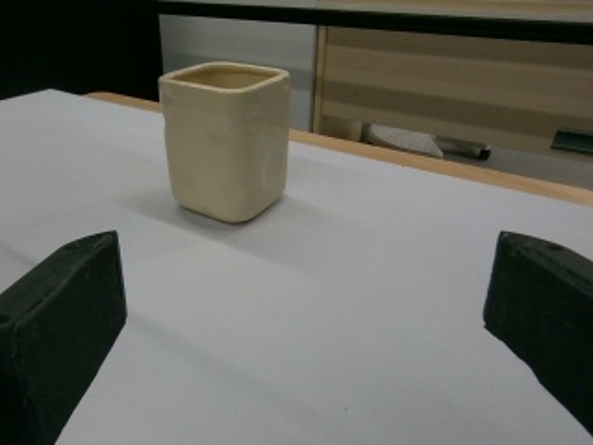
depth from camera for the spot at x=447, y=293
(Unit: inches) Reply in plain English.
From the viewpoint of this photo, the spot at x=447, y=293 is 10.3 inches away.
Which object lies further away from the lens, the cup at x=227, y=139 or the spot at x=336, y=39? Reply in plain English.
Of the cup at x=227, y=139 and the spot at x=336, y=39, the one sitting further away is the spot at x=336, y=39.
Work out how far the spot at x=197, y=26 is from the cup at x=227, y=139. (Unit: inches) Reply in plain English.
As the crow flies, the spot at x=197, y=26 to the cup at x=227, y=139 is 67.7 inches.
